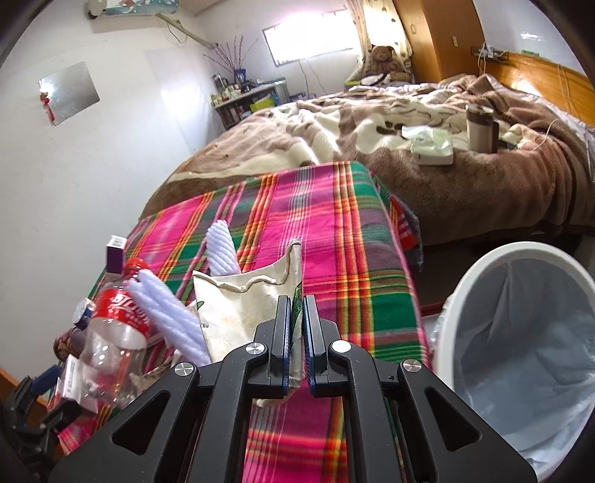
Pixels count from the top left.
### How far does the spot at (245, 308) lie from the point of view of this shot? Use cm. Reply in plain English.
The camera is 12.4 cm from the spot at (245, 308).

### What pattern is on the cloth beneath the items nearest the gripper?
Multicolored plaid

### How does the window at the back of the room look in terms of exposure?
Overexposed, washed out white

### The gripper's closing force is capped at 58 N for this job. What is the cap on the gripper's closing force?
58 N

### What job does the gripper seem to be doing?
Clearing trash off a table

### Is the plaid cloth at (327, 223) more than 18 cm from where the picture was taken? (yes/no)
Yes

